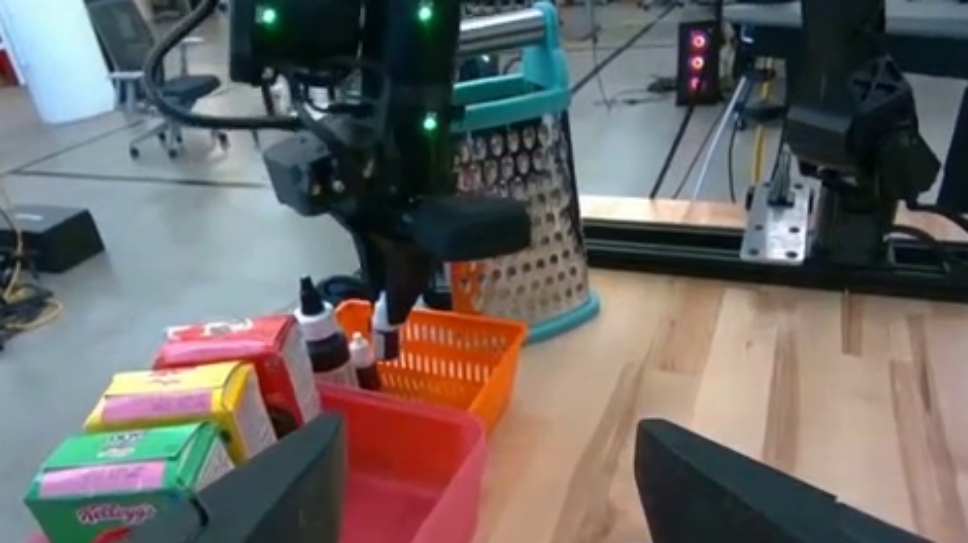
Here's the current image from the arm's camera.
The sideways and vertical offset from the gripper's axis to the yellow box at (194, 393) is 12.3 cm to the left and 8.1 cm down.
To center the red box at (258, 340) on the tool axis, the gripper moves 10.3 cm to the left and 7.3 cm down.
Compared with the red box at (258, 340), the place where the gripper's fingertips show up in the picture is lower.
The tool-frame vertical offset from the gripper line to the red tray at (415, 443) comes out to 14.7 cm down.
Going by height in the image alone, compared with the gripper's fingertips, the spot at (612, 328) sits higher.
